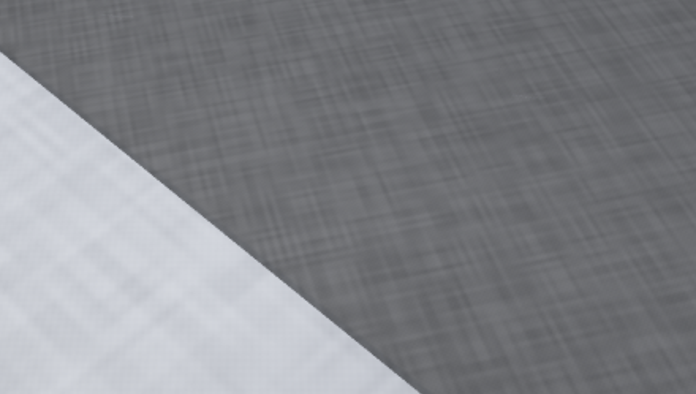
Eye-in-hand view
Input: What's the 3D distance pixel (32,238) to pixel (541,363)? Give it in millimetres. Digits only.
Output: 116
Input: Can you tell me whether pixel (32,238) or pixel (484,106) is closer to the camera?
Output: pixel (32,238)
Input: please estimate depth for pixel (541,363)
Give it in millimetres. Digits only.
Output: 173
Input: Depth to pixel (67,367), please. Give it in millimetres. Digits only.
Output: 161
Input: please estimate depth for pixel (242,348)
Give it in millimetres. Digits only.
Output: 167
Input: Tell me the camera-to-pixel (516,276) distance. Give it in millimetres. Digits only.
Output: 187
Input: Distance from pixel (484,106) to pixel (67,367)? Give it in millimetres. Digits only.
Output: 126
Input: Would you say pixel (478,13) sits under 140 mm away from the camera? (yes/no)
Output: No.
